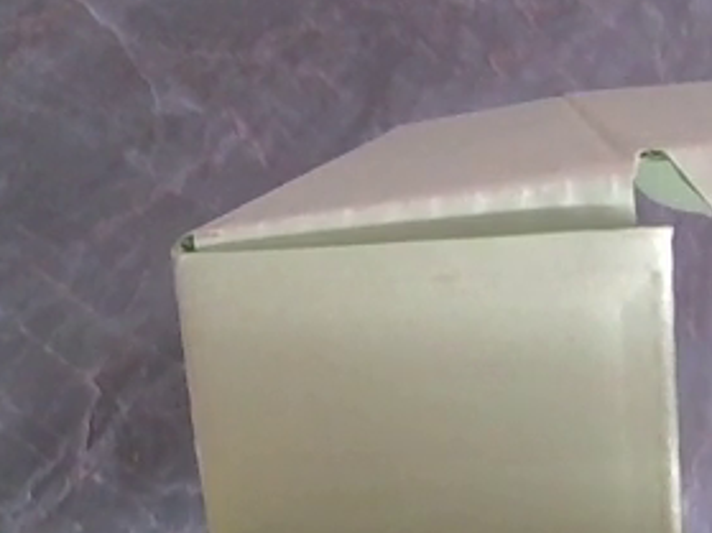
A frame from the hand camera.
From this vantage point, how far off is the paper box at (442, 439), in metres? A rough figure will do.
0.08 metres from the camera.
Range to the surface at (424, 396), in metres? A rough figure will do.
Depth: 0.08 metres.
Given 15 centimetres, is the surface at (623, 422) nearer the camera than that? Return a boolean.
True
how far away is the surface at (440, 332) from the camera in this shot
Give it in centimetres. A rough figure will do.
Approximately 8 centimetres.
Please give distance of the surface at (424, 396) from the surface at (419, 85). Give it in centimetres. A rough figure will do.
27 centimetres
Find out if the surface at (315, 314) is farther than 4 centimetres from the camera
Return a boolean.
True
